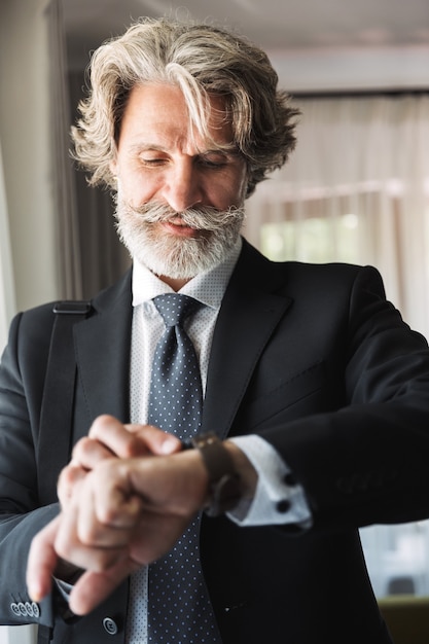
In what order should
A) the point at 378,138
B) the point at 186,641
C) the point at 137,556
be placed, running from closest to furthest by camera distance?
the point at 137,556 → the point at 186,641 → the point at 378,138

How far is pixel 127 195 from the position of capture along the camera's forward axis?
4.81ft

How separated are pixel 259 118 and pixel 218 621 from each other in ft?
2.74

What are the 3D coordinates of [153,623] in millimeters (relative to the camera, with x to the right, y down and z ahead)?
(-88, 436, 1284)

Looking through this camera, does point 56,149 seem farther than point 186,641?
Yes

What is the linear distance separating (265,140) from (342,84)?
3.94 m

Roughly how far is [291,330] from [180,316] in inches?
7.1

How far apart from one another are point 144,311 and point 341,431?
608 mm

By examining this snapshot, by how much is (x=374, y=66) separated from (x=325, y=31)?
0.55m

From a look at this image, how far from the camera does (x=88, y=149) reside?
1.71 meters

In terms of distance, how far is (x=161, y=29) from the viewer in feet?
4.83

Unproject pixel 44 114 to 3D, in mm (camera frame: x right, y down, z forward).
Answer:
(-609, -743, 3188)

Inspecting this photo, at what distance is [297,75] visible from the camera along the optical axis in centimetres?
524

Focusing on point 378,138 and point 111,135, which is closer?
point 111,135

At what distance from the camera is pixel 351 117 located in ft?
17.9

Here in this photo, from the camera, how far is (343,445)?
3.10ft

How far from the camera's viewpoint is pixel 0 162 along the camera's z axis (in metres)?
2.95

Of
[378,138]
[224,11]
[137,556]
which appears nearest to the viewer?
[137,556]

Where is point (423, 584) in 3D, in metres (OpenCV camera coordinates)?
(1.23, 1.55, 5.25)

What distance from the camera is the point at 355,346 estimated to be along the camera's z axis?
4.49 ft

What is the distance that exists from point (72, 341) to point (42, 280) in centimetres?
164

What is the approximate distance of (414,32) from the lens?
488 cm

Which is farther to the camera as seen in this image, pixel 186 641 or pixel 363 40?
pixel 363 40
